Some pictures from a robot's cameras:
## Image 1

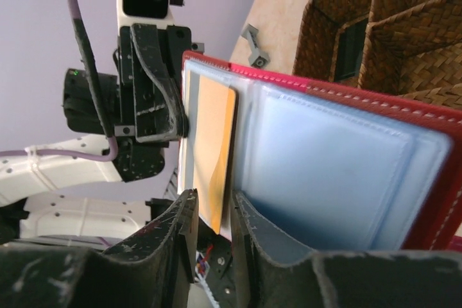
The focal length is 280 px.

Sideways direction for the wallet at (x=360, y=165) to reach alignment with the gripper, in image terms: left.
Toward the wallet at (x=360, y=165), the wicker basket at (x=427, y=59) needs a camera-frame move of 0.19 m to the left, 0.12 m down and 0.23 m back.
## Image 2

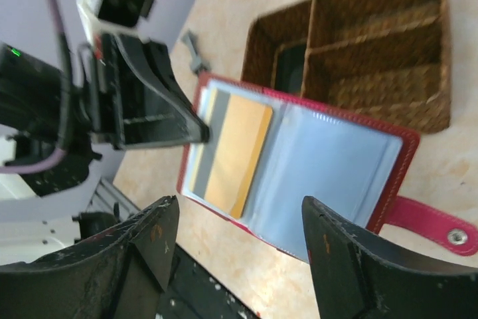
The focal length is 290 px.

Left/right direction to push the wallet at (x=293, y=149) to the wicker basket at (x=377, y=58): right.
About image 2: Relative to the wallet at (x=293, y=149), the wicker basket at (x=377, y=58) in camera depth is farther.
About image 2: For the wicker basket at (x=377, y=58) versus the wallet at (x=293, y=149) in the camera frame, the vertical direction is up.
